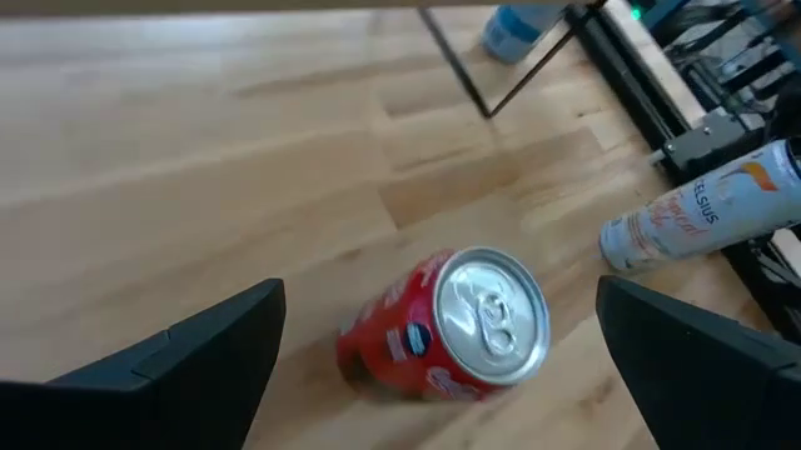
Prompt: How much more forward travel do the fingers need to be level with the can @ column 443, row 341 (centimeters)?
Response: That'd be 3.0 centimeters.

